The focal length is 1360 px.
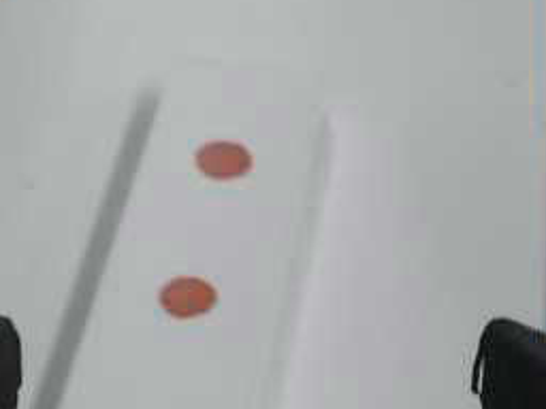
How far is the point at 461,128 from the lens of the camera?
1.619 feet

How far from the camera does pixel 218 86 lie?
48.1cm

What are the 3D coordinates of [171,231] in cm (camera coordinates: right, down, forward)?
(-3.2, 0.8, 43.2)

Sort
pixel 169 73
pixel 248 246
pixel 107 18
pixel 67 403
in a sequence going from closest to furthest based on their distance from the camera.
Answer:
pixel 67 403
pixel 248 246
pixel 169 73
pixel 107 18

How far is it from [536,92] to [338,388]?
0.157 metres

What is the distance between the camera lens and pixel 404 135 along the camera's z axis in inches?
19.32

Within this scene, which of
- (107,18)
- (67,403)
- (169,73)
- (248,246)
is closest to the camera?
(67,403)

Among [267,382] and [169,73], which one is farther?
[169,73]

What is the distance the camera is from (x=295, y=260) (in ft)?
1.434

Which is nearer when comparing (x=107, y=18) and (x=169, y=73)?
(x=169, y=73)

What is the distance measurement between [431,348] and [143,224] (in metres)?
0.099

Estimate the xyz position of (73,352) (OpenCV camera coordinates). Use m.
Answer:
(-0.062, 0.046, 0.420)

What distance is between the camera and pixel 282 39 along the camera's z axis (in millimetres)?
529

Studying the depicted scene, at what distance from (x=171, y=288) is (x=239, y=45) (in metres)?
0.142

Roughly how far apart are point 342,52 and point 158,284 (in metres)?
0.148

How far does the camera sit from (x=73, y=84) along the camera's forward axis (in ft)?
1.677

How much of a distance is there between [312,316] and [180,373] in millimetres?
57

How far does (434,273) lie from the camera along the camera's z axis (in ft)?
1.459

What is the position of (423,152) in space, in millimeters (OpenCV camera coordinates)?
(53, -18, 485)

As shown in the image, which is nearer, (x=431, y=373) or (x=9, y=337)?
(x=9, y=337)

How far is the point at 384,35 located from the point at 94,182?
0.435 feet

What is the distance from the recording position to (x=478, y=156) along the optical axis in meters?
0.483

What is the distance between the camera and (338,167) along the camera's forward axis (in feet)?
1.574
